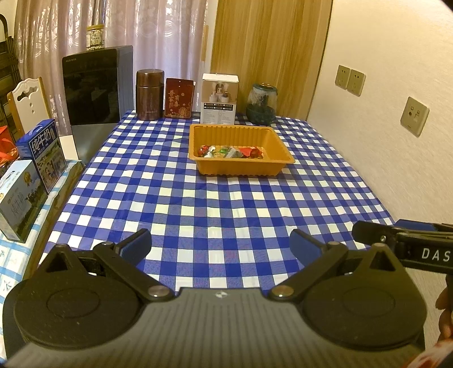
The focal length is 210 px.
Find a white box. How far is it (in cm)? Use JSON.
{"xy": [219, 88], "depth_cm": 73.0}
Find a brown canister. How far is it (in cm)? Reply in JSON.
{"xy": [150, 79], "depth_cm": 70.4}
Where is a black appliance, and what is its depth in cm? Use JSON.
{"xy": [98, 78], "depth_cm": 80.2}
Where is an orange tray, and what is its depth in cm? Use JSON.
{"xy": [202, 134], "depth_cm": 67.0}
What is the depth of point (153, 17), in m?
1.23
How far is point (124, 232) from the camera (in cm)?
37.2
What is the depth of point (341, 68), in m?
0.68
